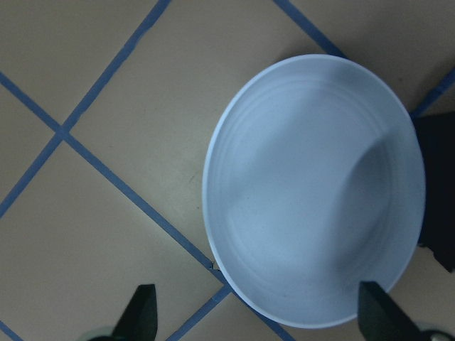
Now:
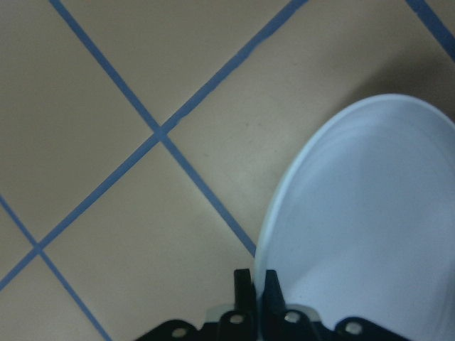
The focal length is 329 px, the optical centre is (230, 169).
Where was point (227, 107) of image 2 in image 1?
[124, 97]
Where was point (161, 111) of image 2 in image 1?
[59, 111]
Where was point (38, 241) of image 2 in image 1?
out of view
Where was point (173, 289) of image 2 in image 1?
[100, 287]
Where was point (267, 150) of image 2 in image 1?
[167, 133]
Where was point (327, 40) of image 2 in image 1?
[202, 26]
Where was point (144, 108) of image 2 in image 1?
[42, 109]
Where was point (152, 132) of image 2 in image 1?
[54, 132]
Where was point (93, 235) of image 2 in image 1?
[8, 249]
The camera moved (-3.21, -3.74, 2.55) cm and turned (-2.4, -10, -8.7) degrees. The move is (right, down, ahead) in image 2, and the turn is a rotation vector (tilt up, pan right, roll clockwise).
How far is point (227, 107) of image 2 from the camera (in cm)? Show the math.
Match in image 1: (124, 97)
Lens distortion: small
Corrected for the turn = (124, 97) rotated by (2.4, 10, 8.7) degrees = (196, 75)
Parallax in y = 75 − 107 = -32 px
Pixels from centre = 75 − 169 = -94 px
Depth = (focal length × move down − pixels from centre × move ahead) / parallax = (329 × (-3.74) − (-94) × 2.55) / (-32) = (-1230.46 − (-239.7)) / (-32) = -990.76 / (-32) = 31.0 cm
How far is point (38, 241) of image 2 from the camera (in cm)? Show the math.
Match in image 1: out of view, so can't triangulate
Depth by eye ≈ 41.4 cm
